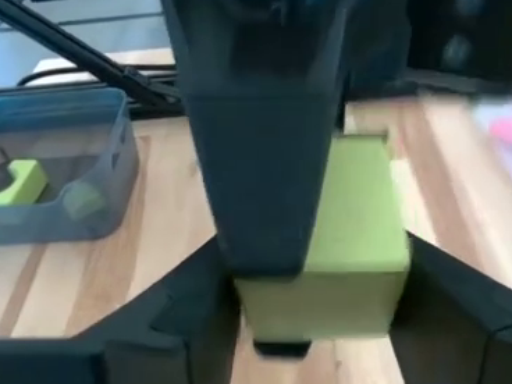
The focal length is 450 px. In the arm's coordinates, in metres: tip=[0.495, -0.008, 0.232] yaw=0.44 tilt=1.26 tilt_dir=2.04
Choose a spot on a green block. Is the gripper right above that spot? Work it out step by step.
Green block: pixel (337, 302)
Spot straight below the gripper: (307, 247)
Gap right in the image: about 0.004 m
Gap up in the image: about -0.023 m
Image right, in the arm's axes = (cos(yaw), sin(yaw)) = (cos(0.44), sin(0.44)) = (0.905, 0.426)
Image up, in the arm's axes = (-sin(yaw), cos(yaw)) = (-0.426, 0.905)
Move = gap right * image right + gap up * image up = 0.004 * (0.905, 0.426) + (-0.023) * (-0.426, 0.905) = (0.013, -0.019) m
New position = tip + move = (0.495, -0.008) + (0.013, -0.019) = (0.508, -0.027) m
Distance to move = sqrt(0.013^2 + (-0.019)^2) = 0.023 m
Lined up (within 0.02 m)? 0.023 >= 0.02, so no
